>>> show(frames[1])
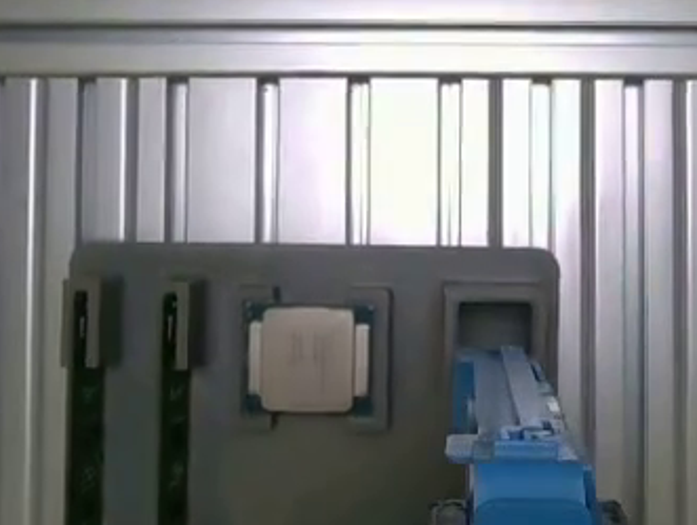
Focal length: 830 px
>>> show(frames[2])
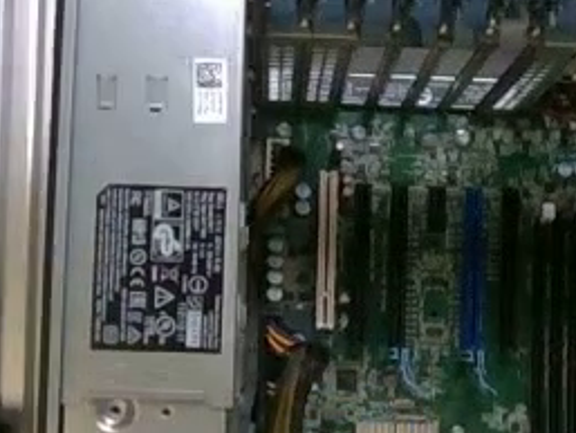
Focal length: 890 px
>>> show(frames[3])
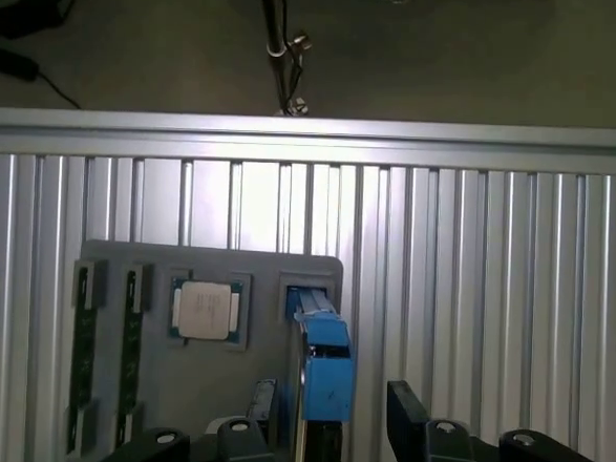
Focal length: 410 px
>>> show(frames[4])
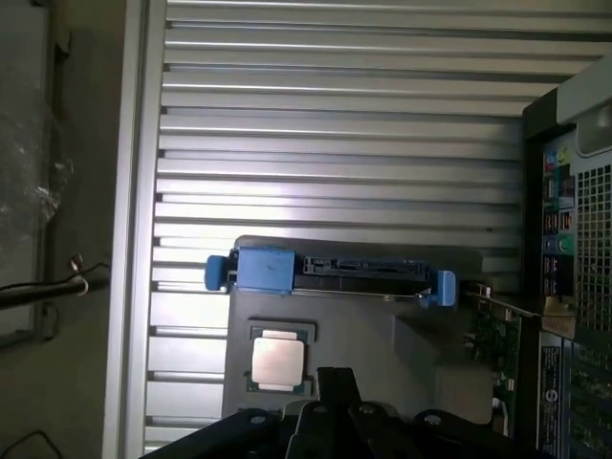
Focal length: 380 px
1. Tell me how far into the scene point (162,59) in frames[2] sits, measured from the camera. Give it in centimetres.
35.2 centimeters.
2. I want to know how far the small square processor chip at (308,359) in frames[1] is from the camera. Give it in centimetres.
34.3 centimeters.
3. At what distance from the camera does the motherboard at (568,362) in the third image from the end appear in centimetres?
48.4 centimeters.
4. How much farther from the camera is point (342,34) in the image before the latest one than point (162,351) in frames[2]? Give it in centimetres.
80.5 centimeters.
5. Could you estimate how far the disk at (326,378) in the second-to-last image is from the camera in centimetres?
16.9 centimeters.
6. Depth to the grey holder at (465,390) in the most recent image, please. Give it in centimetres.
18.5 centimeters.
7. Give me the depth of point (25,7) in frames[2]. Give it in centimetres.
52.6 centimeters.
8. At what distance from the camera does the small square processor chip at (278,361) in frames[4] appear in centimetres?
31.1 centimeters.
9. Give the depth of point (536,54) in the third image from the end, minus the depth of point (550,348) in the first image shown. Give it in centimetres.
7.1 centimeters.
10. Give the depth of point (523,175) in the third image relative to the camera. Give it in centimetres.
33.8 centimeters.
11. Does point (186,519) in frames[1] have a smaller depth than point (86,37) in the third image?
Yes.
